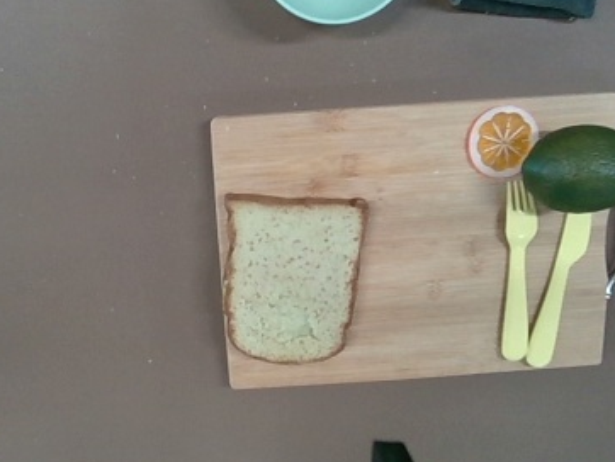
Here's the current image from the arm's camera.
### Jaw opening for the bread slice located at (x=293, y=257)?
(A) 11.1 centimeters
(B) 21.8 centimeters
A

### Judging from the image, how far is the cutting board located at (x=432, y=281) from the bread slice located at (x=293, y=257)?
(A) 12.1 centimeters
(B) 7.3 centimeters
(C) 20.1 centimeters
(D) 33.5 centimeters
A

